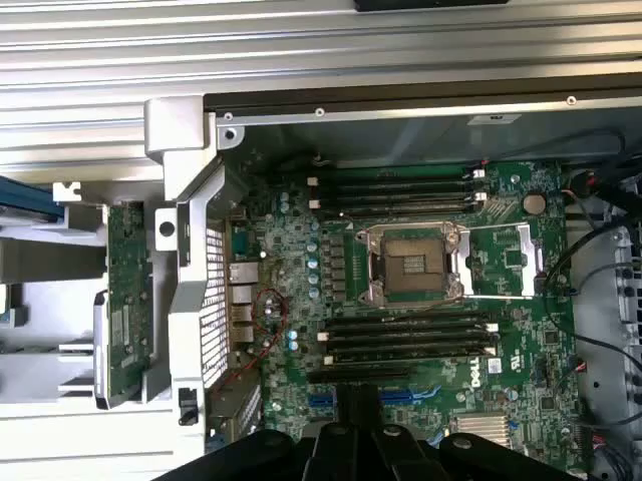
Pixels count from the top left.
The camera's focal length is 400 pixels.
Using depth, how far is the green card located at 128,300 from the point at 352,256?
7.6 inches.
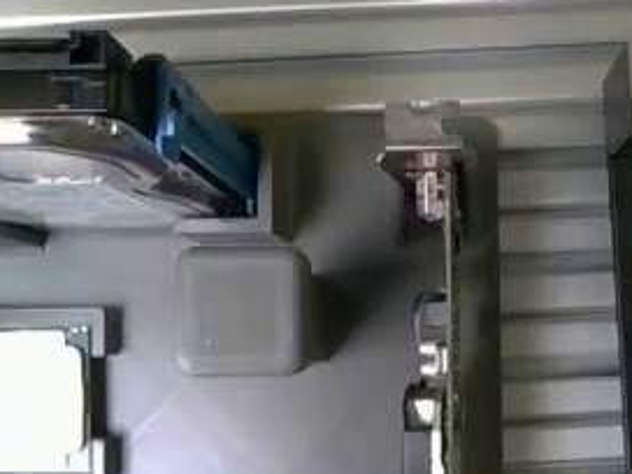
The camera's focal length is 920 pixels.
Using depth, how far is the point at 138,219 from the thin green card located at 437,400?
5.0 inches.
